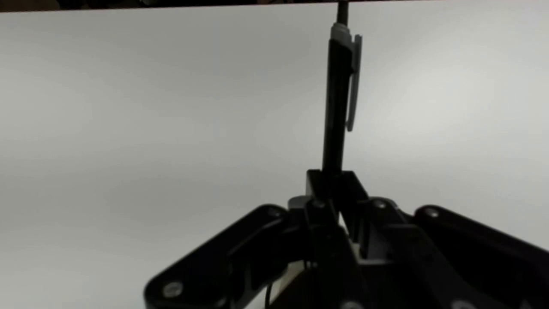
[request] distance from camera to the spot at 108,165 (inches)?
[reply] Somewhere near 13.0 in.
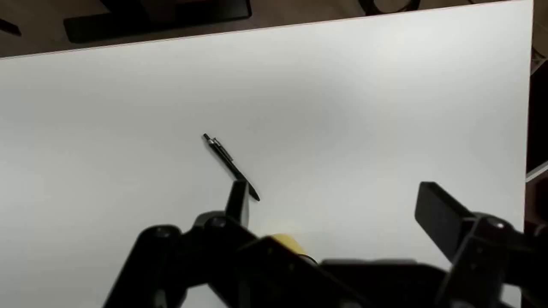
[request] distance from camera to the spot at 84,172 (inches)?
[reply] Somewhere near 17.1 in.
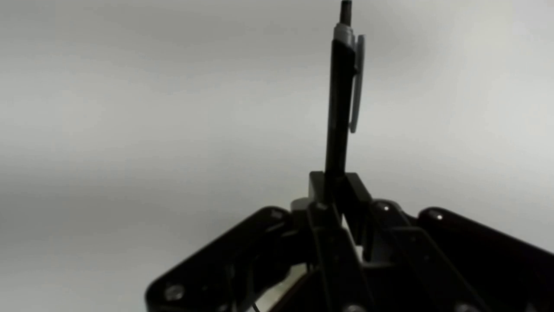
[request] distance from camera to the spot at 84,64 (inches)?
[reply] Somewhere near 14.2 in.
